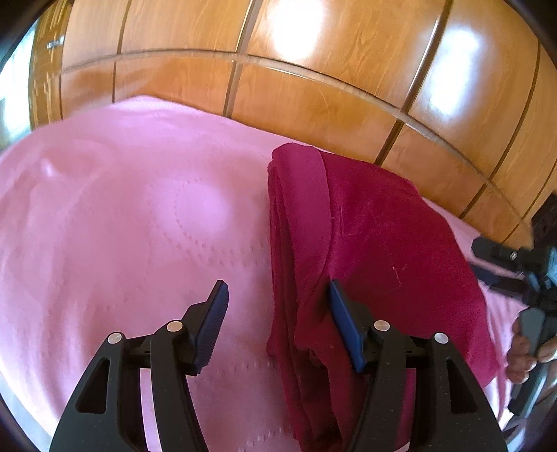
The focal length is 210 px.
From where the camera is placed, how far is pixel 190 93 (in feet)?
1.37

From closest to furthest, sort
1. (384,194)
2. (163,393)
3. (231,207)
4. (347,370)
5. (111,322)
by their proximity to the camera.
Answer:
(163,393) → (347,370) → (111,322) → (384,194) → (231,207)

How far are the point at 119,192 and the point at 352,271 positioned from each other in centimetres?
23.2

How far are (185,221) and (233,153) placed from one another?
15.9 cm

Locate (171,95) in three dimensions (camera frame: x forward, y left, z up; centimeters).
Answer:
(42.0, 27.7, 35.2)

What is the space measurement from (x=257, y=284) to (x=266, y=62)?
0.45 metres

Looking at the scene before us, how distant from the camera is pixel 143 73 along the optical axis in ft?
1.21

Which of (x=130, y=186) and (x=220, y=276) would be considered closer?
(x=220, y=276)

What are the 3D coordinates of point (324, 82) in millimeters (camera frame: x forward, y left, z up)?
(377, -98, 324)

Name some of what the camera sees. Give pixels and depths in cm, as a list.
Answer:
- glossy wooden panelled wall [313,87]: 38.9 cm
- pink bedspread [122,216]: 16.4 cm
- dark red folded garment [376,243]: 13.9 cm

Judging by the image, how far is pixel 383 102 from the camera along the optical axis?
0.38 m

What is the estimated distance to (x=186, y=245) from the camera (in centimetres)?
16.7

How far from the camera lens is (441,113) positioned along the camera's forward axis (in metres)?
0.35

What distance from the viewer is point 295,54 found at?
0.34 m

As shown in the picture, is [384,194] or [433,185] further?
[433,185]

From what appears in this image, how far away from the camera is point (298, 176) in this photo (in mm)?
166

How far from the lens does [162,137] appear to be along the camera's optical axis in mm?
287

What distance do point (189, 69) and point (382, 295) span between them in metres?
0.57
